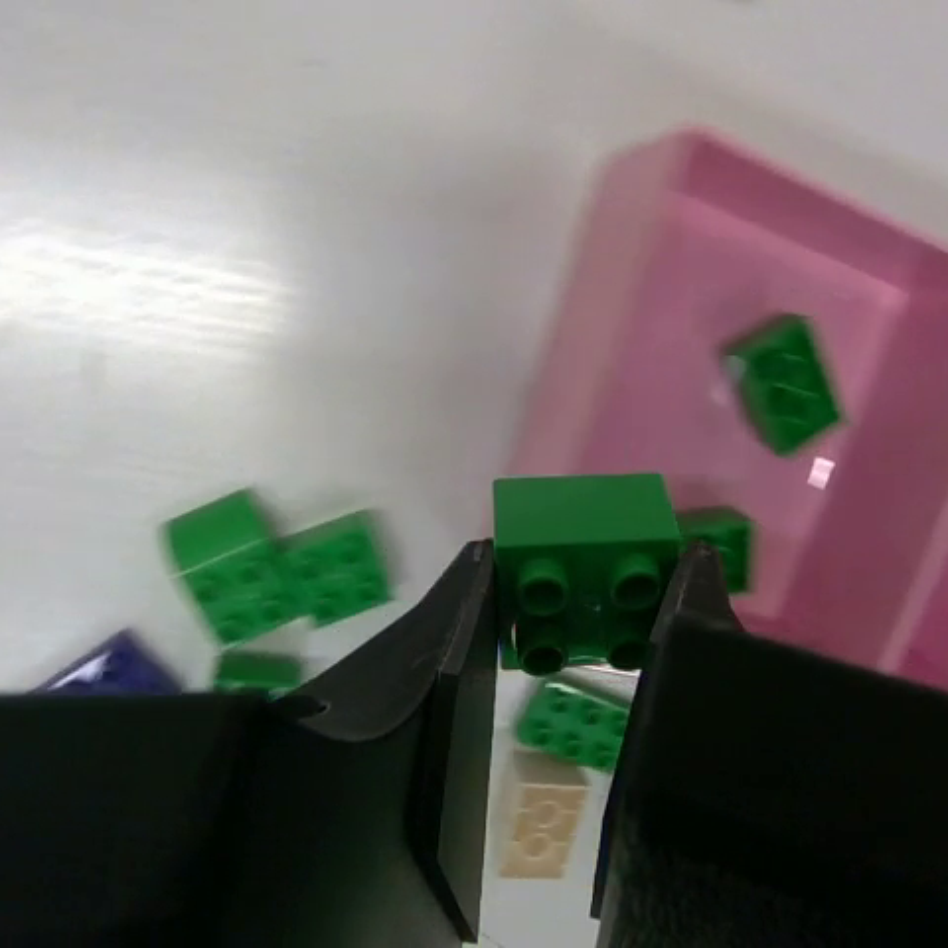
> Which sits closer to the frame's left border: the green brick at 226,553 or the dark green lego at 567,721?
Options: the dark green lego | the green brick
the green brick
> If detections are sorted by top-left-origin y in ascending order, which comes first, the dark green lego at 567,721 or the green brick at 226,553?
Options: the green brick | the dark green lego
the green brick
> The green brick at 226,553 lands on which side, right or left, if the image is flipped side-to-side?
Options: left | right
right
